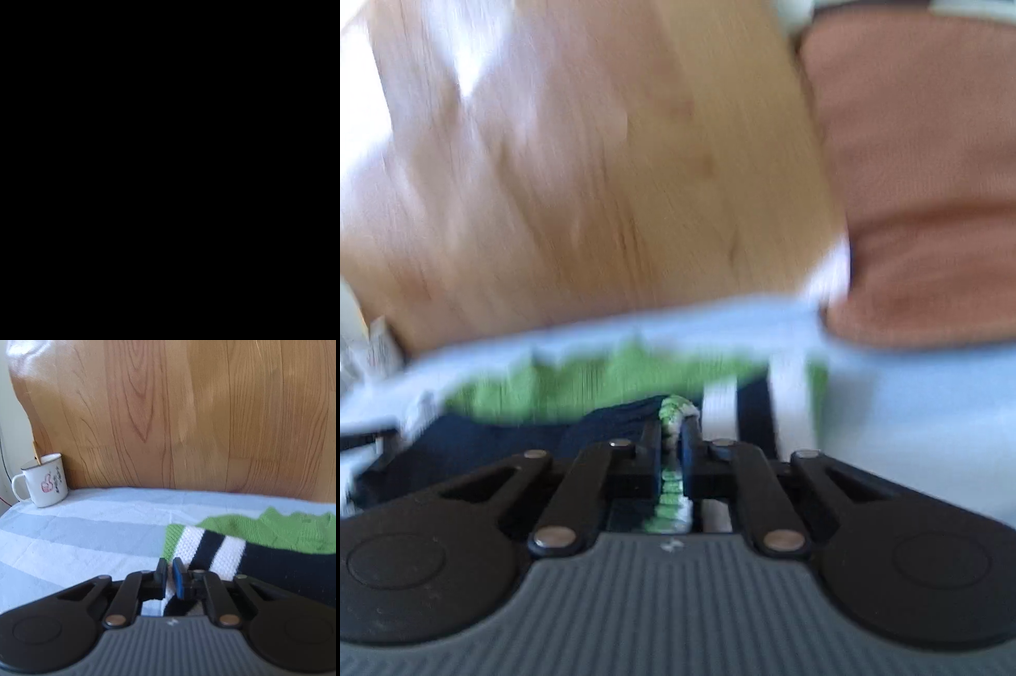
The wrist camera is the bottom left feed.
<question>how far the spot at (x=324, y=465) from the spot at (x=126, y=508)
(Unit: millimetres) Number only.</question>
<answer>351</answer>
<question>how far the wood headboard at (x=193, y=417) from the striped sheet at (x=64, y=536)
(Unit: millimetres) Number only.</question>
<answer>251</answer>
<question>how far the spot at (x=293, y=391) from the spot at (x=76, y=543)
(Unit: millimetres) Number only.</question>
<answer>384</answer>
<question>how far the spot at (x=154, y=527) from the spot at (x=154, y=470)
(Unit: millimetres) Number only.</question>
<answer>110</answer>
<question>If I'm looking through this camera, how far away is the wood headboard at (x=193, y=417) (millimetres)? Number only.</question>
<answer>264</answer>
